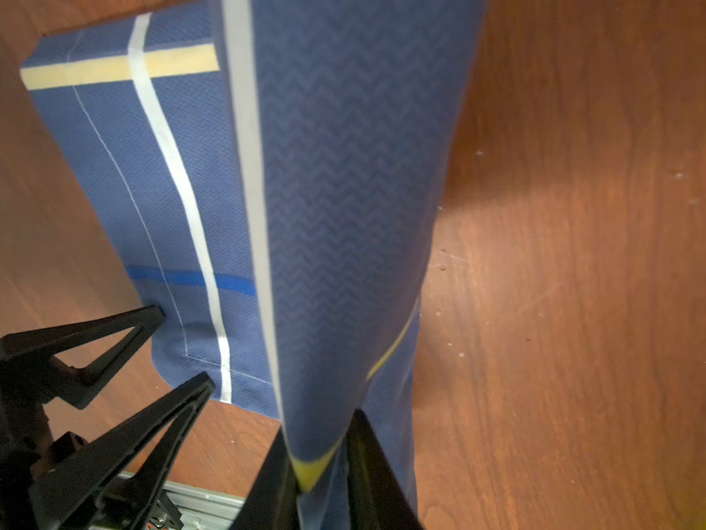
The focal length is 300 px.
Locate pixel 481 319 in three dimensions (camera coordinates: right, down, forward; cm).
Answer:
(6.0, 2.4, 14.7)

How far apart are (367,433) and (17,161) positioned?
0.259m

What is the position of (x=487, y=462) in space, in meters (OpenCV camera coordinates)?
(0.082, 0.113, 0.190)

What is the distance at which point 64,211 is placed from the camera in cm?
18.0

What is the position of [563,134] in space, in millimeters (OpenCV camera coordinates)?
(72, -42, 109)

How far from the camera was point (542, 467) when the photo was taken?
18.1cm

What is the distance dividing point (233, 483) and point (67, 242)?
249 millimetres

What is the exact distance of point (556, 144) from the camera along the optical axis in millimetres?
110

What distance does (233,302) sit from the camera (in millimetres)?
178

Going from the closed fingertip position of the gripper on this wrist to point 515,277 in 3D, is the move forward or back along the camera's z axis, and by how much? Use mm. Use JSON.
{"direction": "forward", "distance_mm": 39}

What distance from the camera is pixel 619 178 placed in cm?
11.1

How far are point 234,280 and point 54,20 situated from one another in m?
0.141

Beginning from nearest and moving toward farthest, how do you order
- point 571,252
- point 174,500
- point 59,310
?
point 571,252 < point 59,310 < point 174,500

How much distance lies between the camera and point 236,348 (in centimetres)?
19.6

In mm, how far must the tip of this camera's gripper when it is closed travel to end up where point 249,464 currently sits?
221

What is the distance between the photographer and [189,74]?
119 millimetres

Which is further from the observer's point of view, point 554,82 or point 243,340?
point 243,340

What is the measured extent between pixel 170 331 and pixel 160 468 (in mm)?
80

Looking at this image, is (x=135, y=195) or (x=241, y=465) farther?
(x=241, y=465)

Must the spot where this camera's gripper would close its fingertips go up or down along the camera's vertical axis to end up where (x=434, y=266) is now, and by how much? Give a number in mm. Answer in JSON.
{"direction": "up", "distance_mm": 49}

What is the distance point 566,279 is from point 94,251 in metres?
0.272

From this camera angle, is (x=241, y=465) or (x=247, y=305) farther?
(x=241, y=465)

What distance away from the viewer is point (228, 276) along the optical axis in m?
0.169

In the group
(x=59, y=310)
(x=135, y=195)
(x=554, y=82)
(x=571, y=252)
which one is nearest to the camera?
(x=554, y=82)

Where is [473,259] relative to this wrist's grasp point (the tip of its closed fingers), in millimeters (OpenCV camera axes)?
(59, -52, 40)

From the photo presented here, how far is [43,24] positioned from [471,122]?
0.200m

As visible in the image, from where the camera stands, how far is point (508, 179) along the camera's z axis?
0.389 feet
